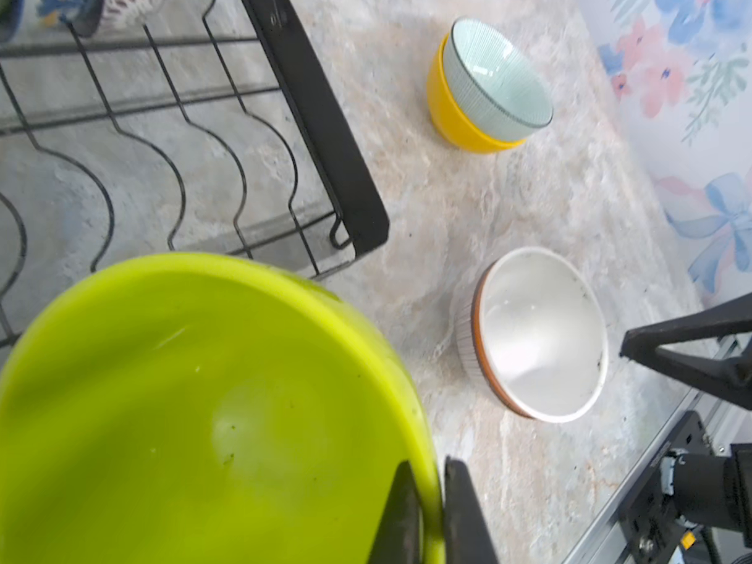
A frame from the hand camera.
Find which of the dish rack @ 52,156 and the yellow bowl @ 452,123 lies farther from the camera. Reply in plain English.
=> Seen from the camera, of the dish rack @ 52,156 and the yellow bowl @ 452,123 the further one is the yellow bowl.
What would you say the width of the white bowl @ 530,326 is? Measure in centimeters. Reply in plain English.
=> A grasp on the white bowl @ 530,326 requires a jaw opening of about 11.9 cm.
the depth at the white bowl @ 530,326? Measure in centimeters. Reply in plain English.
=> The camera sees the white bowl @ 530,326 at a depth of 34.2 cm.
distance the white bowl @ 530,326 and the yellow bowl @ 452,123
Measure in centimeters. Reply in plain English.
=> A straight line from the white bowl @ 530,326 to the yellow bowl @ 452,123 would be 17.1 cm long.
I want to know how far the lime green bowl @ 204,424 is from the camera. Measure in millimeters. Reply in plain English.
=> The lime green bowl @ 204,424 appears at a camera distance of 131 mm.
